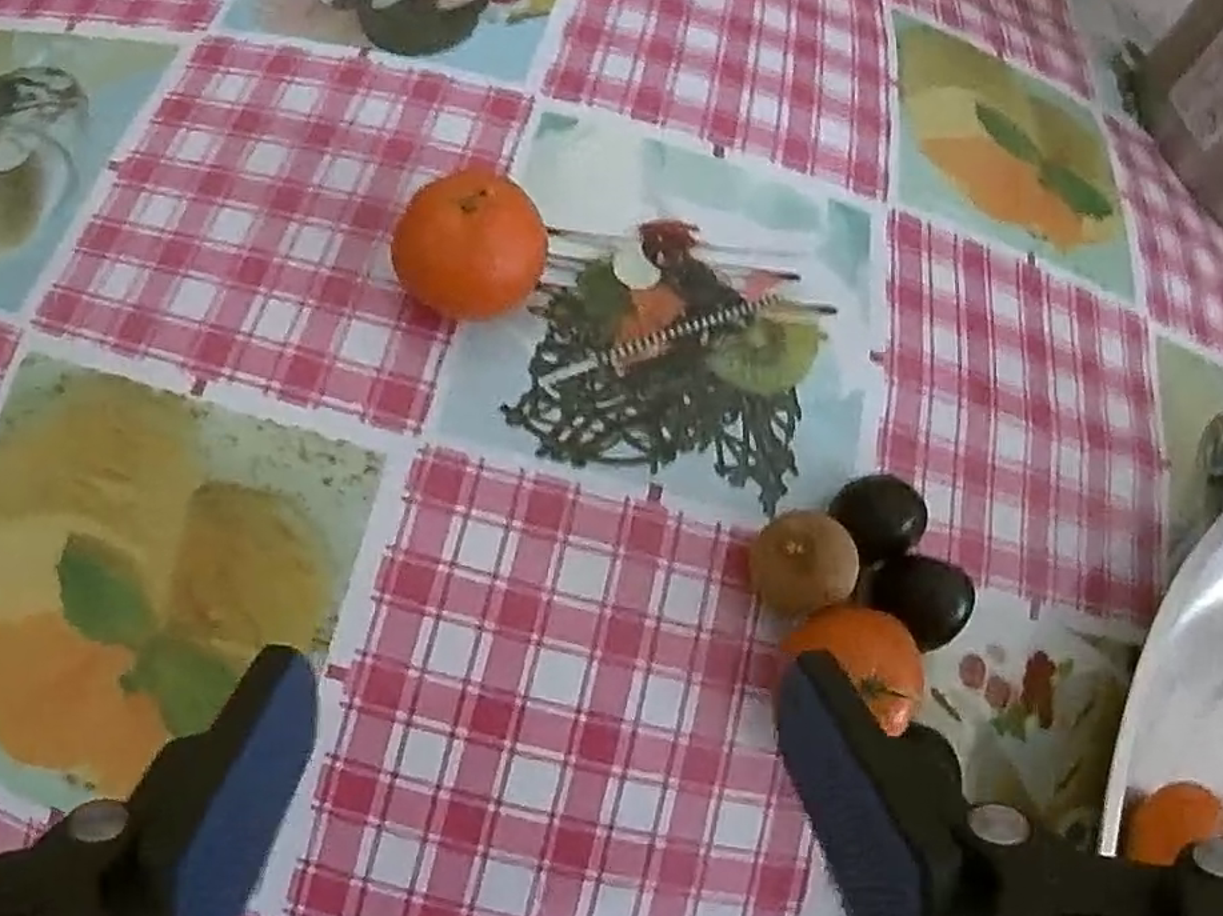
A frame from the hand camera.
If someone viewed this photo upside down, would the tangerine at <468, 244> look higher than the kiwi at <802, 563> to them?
no

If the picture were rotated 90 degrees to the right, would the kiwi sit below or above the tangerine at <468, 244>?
below

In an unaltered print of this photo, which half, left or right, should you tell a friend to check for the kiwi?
right

